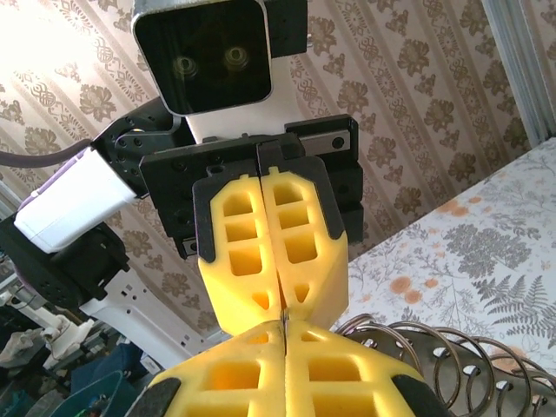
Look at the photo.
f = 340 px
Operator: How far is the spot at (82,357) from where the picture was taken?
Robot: Approx. 1206 mm.
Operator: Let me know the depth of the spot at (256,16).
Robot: Approx. 108 mm.
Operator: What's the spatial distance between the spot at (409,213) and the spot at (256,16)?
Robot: Approx. 764 mm.
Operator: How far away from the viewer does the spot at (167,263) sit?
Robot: Approx. 785 mm.
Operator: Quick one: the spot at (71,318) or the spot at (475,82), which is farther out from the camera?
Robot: The spot at (71,318).
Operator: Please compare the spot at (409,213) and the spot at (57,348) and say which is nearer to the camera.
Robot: The spot at (409,213).
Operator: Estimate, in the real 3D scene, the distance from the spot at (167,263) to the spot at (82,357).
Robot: Approx. 740 mm.
